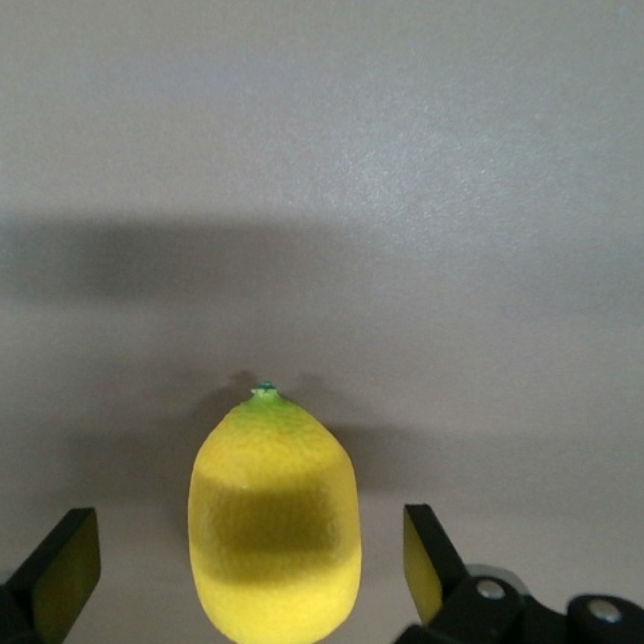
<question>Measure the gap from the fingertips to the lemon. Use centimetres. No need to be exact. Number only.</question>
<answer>1</answer>
